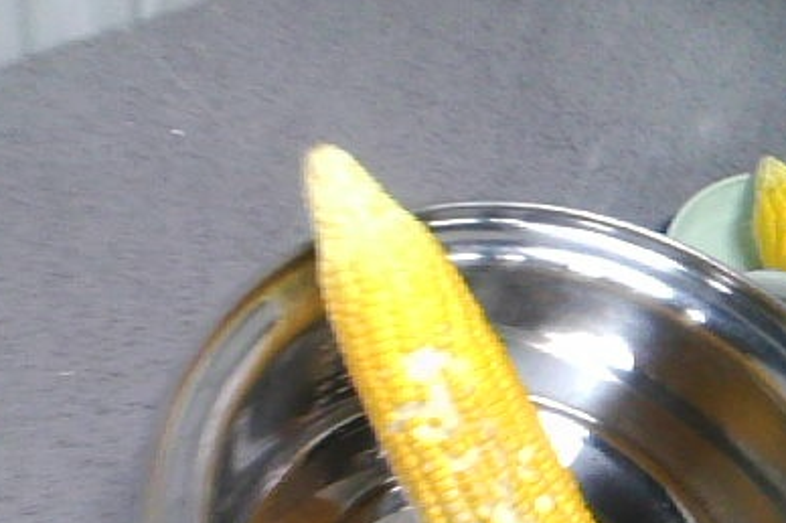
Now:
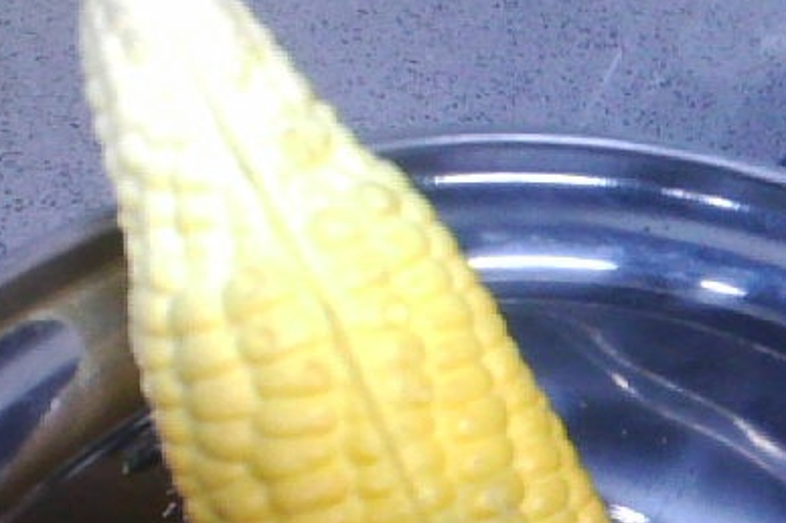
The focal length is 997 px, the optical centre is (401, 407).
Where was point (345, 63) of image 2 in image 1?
[416, 186]
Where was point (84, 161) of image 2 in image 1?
[273, 250]
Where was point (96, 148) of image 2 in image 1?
[279, 243]
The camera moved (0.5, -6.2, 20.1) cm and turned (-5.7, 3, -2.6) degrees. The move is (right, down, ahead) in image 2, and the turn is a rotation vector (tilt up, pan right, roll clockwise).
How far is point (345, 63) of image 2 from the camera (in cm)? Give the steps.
In image 1: (416, 186)
Lens distortion: small
Without the rotation = (416, 186) rotated by (5.7, -3, 2.6) degrees = (376, 79)
Disparity in x = 376 − 345 = 31 px
Pixels from centre = 376 − 401 = -25 px
Depth = (focal length × move right − pixels from centre × move ahead) ÷ disparity = (997 × 0.5 − (-25) × 20.1) ÷ 31 = (498.5 − (-502.5)) ÷ 31 = 1001 ÷ 31 = 32.3 cm
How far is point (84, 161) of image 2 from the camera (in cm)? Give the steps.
In image 1: (273, 250)
Lens distortion: small
Without the rotation = (273, 250) rotated by (5.7, -3, 2.6) degrees = (226, 138)
Disparity in x = 226 − 84 = 142 px
Pixels from centre = 226 − 401 = -175 px
Depth = (focal length × move right − pixels from centre × move ahead) ÷ disparity = (997 × 0.5 − (-175) × 20.1) ÷ 142 = (498.5 − (-3517.5)) ÷ 142 = 4016 ÷ 142 = 28.3 cm
